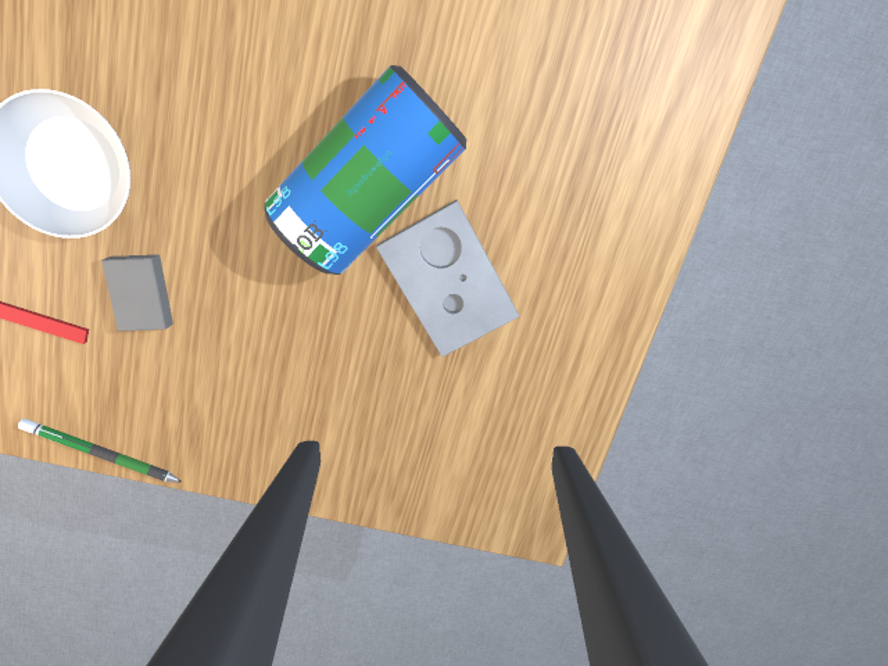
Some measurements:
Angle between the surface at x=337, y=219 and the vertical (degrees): 77 degrees
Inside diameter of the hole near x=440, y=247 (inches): 1.1 inches
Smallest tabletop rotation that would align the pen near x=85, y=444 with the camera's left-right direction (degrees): 25 degrees
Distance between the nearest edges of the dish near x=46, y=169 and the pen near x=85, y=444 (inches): 6.3 inches
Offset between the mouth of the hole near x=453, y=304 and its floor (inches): 0.3 inches
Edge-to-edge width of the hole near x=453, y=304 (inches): 0.6 inches
